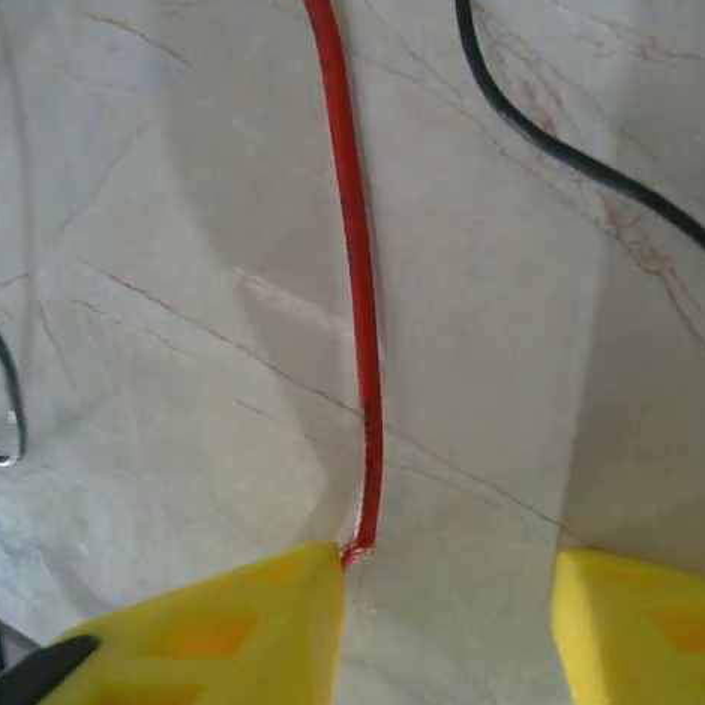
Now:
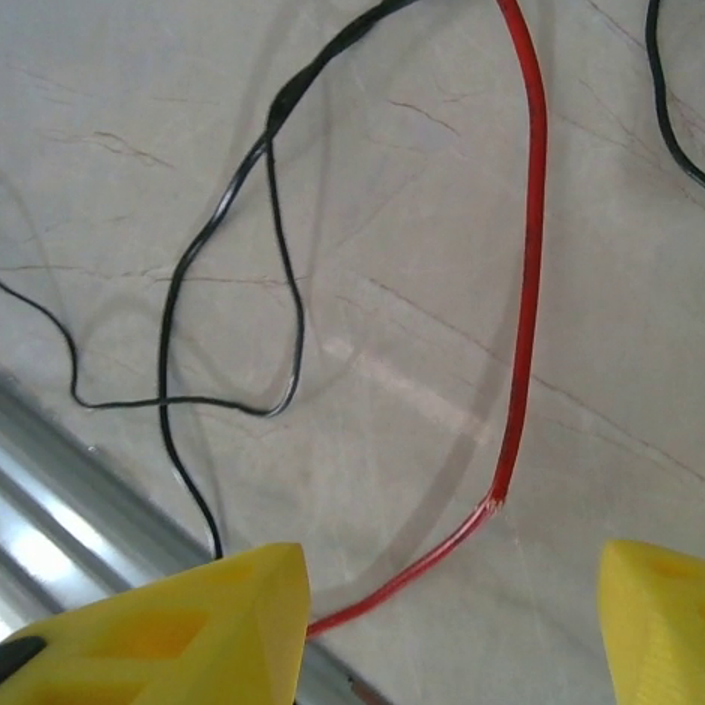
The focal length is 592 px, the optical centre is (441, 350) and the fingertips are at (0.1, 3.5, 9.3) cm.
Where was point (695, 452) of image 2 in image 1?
[534, 486]
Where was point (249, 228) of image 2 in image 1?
out of view
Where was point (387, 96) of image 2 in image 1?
[83, 8]
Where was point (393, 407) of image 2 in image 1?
[169, 439]
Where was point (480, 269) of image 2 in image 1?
[247, 259]
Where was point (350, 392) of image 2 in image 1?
[115, 422]
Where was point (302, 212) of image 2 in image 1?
[2, 181]
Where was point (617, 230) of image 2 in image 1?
[417, 202]
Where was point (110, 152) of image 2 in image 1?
out of view
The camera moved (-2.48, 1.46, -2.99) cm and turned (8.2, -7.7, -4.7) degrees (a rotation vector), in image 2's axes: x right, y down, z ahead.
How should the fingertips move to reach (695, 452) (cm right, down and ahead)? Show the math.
In image 1: (534, 486)
Lens distortion: small
Corrected for the turn = (534, 486) rotated by (-8.2, 7.7, 4.7) degrees = (608, 596)
Shift in y = 596 - 452 = 144 px
Pixels from centre = 596 - 350 = 246 px
Depth = (focal length * move down - pixels from centre * move ahead) / shift = (592 * 1.46 - 246 * (-2.99)) / 144 = (864.32 - (-735.54)) / 144 = 1599.86 / 144 = 11.1 cm
Right of the camera = (x - centre x) * depth / focal length = (695 - 441) * 11.1 / 592 = 4.8 cm
Down from the camera = (y - centre y) * depth / focal length = (452 - 350) * 11.1 / 592 = 1.9 cm
From the fingertips = (right, down, depth) - fingertips = (4.8, 1.9, 11.1) - (0.1, 3.5, 9.3) = (4.7, -1.6, 1.8) cm
Would closing now pinch that exact spot? no
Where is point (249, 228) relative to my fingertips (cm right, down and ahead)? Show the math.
In image 1: out of view, so can't triangulate
Depth ~ 14.9 cm
Right of the camera = (x - centre x) * depth / focal length = (249 - 441) * 14.9 / 592 = -4.8 cm
Down from the camera = (y - centre y) * depth / focal length = (228 - 350) * 14.9 / 592 = -3.1 cm
From the fingertips = (right, down, depth) - fingertips = (-4.8, -3.1, 14.9) - (0.1, 3.5, 9.3) = (-4.9, -6.6, 5.6) cm
Would closing now pinch that exact spot? no
